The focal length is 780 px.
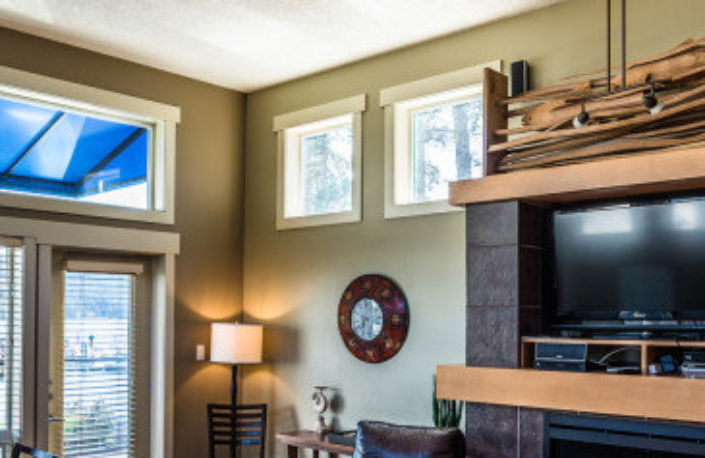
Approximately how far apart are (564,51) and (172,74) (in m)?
2.79

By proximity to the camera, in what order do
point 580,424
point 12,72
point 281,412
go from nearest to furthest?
point 580,424 → point 12,72 → point 281,412

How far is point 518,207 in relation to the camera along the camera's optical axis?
13.4ft

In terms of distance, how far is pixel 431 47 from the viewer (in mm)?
5137

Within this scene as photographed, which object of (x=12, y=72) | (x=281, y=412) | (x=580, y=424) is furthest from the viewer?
(x=281, y=412)

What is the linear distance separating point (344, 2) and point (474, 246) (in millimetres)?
1558

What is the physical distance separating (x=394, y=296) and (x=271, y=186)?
149 cm

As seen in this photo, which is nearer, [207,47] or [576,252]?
[576,252]

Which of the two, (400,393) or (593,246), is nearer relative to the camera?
(593,246)

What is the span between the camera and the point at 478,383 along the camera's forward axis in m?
4.04

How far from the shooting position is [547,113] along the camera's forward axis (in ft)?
14.0

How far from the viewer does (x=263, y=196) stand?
6057mm

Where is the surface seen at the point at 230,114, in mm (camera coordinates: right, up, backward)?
(-968, 881, -6192)

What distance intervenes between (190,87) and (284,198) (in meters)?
1.08

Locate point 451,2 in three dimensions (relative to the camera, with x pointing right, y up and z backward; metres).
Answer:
(0.54, 1.25, -4.55)

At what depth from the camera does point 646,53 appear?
4254mm

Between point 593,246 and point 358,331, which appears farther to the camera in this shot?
point 358,331

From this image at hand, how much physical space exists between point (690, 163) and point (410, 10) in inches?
72.8

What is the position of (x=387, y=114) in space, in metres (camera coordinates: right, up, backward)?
(0.22, 0.74, -5.31)

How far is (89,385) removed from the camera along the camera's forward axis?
17.2 feet

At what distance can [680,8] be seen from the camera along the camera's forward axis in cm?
417

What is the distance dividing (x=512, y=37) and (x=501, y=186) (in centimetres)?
109

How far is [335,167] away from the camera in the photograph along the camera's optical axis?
18.8 ft
